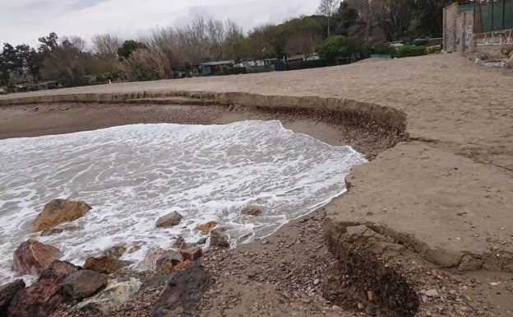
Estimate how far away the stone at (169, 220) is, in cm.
540.2
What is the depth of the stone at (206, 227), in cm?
507.8
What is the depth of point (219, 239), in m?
4.53
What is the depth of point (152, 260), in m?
4.41
